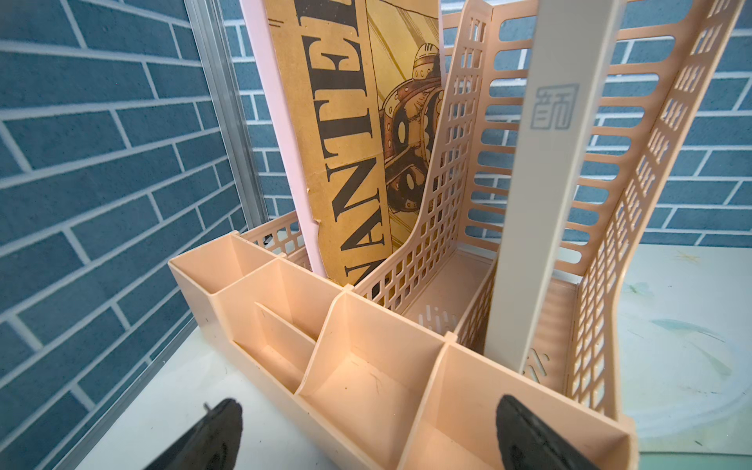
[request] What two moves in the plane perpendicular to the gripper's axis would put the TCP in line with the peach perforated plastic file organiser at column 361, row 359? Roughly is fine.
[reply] 0.01 metres left, then 0.09 metres down
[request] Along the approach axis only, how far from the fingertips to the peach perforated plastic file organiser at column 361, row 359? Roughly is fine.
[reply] 0.09 metres
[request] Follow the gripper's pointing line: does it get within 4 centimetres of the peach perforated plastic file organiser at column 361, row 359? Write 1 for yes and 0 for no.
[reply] 0
